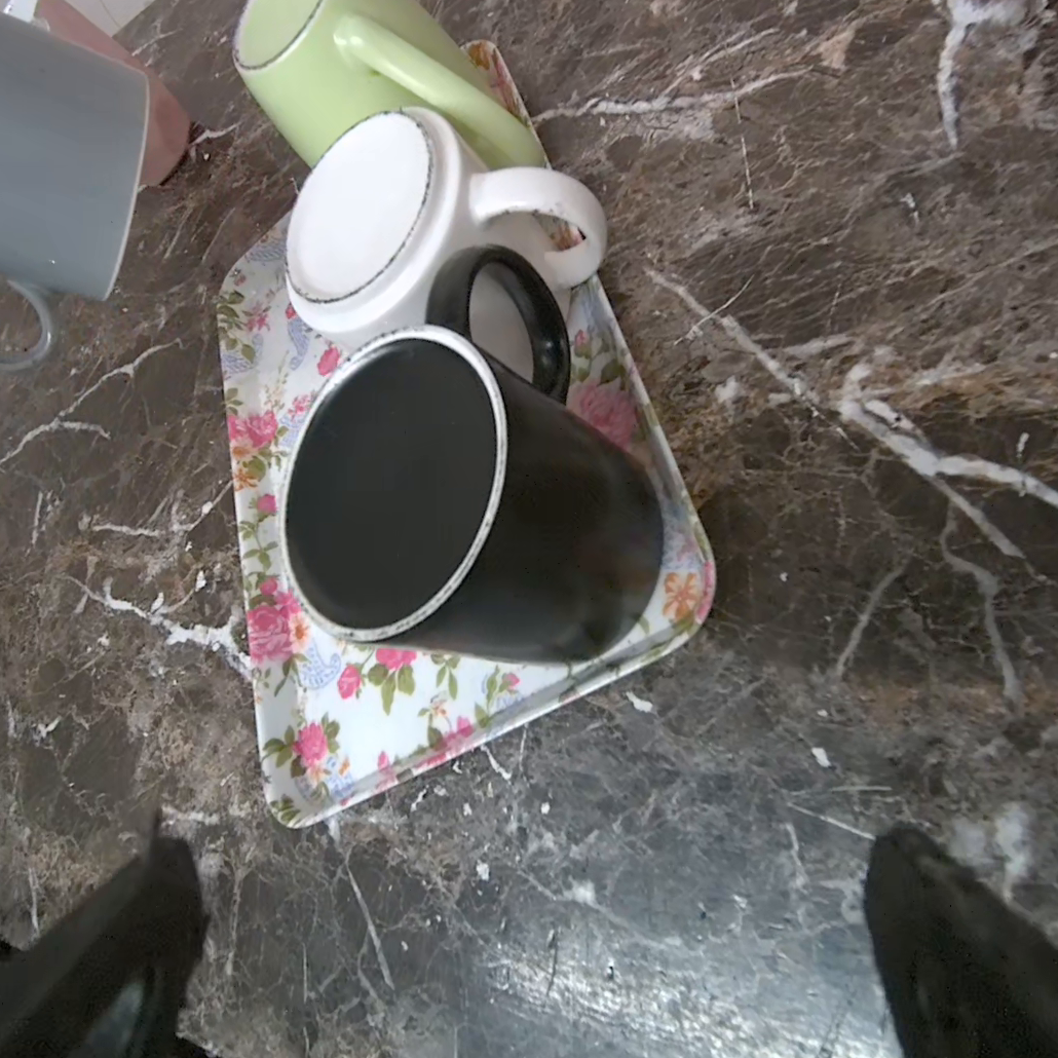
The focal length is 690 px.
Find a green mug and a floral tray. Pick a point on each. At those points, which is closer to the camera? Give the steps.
Green mug: at (344, 51), depth ≈ 25.0 cm
Floral tray: at (365, 715), depth ≈ 28.8 cm
Depths: 25.0 < 28.8
Answer: green mug
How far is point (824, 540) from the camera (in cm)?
21.2
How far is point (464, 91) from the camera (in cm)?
25.7
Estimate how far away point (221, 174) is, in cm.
48.3
